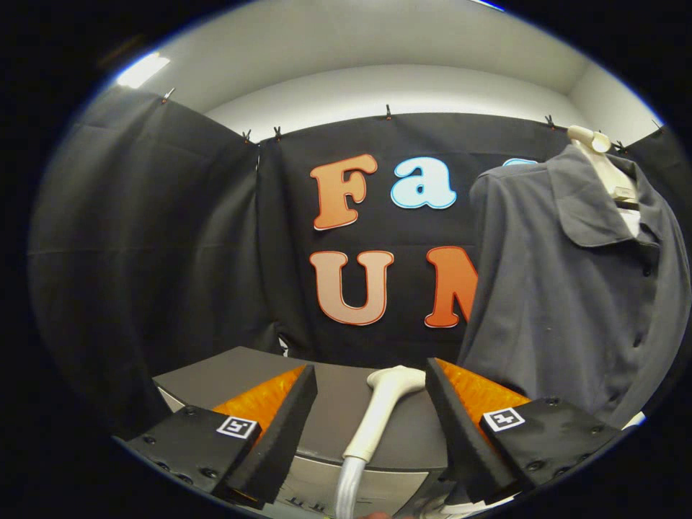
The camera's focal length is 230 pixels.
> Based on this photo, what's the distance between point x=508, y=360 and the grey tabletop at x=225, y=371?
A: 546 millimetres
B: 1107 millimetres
A
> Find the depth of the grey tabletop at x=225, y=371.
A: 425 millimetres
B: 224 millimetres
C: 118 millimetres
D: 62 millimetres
A
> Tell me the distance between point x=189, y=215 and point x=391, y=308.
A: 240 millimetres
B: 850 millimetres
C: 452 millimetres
B
